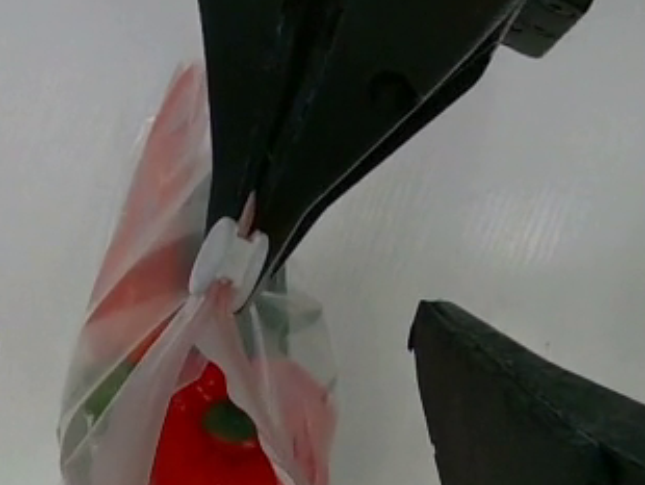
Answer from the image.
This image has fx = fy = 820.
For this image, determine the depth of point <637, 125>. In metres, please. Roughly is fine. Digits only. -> 0.51
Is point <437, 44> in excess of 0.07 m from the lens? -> Yep
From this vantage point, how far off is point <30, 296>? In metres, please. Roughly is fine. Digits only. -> 0.44
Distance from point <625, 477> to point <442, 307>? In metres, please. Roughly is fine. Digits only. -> 0.07
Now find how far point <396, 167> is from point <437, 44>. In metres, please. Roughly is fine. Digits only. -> 0.37
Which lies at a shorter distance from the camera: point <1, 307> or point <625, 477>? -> point <625, 477>
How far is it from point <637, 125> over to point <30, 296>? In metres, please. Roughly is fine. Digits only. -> 0.37
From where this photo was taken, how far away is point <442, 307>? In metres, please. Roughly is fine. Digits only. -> 0.15
